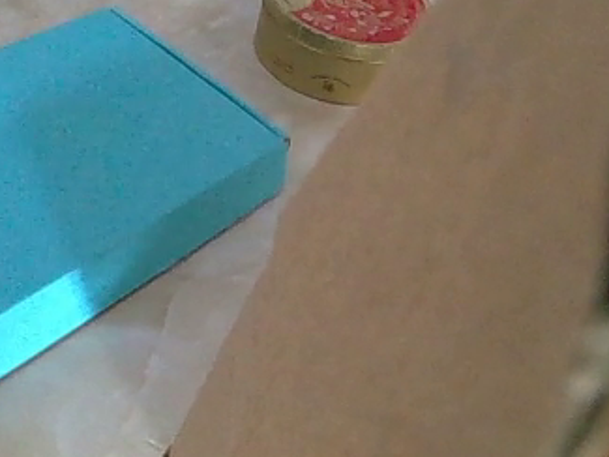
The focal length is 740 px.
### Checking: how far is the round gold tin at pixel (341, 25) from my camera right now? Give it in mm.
That's 406 mm.

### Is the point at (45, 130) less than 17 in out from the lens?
yes

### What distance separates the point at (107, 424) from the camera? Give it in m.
About 0.261 m.

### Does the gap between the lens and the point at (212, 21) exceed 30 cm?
yes

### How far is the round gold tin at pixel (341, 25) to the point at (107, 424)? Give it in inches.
~9.8 in

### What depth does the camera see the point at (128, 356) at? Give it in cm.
Estimated at 28.2 cm.

